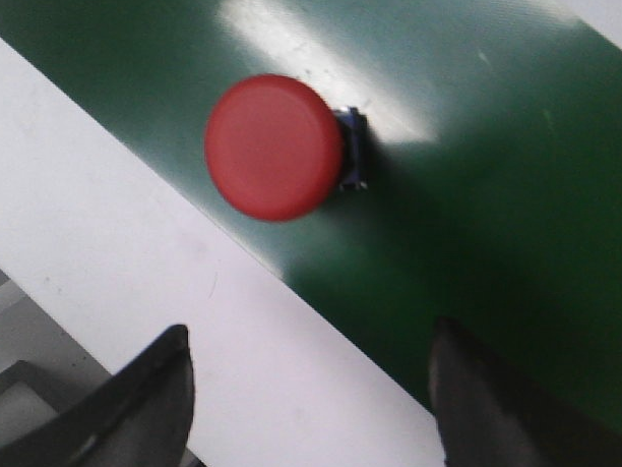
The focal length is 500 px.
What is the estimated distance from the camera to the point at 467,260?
19.5 centimetres

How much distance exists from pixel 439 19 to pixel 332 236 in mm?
91

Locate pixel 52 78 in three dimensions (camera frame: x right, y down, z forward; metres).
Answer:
(-0.114, -0.068, 0.221)

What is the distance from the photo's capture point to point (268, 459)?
303mm

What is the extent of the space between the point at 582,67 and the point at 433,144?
57 millimetres

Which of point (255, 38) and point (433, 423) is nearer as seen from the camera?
point (255, 38)

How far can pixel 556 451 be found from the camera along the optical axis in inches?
2.61

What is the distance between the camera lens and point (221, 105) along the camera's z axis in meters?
0.14

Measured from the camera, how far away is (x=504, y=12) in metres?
0.18

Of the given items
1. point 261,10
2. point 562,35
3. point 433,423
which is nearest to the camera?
point 562,35

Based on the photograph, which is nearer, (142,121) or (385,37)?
(385,37)

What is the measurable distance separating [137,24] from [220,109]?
10.2cm

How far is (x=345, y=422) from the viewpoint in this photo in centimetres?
29.0

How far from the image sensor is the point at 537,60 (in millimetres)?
180

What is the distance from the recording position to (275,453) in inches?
11.85

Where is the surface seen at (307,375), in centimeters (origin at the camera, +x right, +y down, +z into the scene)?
(-0.2, 8.2, 29.1)

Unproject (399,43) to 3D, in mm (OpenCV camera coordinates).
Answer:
(34, -72, 188)

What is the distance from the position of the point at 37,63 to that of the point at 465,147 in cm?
18.7

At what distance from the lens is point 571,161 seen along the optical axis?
18.2 cm

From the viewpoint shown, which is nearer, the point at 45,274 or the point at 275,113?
the point at 275,113

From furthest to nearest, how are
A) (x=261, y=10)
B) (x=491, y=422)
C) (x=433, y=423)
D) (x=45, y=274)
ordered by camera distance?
(x=45, y=274), (x=433, y=423), (x=261, y=10), (x=491, y=422)

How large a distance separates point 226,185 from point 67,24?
0.14 meters

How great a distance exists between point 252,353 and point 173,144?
139 mm
